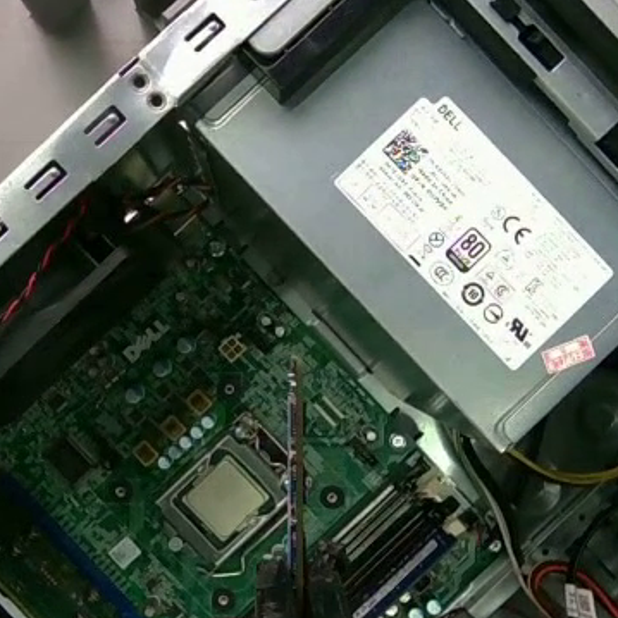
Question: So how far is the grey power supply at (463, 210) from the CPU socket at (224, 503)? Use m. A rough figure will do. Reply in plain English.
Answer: The distance of the grey power supply at (463, 210) from the CPU socket at (224, 503) is about 0.20 m.

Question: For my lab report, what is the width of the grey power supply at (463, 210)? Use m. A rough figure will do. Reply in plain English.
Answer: A gripper closing on the grey power supply at (463, 210) needs an opening of about 0.08 m.

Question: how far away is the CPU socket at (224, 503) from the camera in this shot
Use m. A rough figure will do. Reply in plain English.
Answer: In this image, the depth of the CPU socket at (224, 503) is roughly 0.34 m.

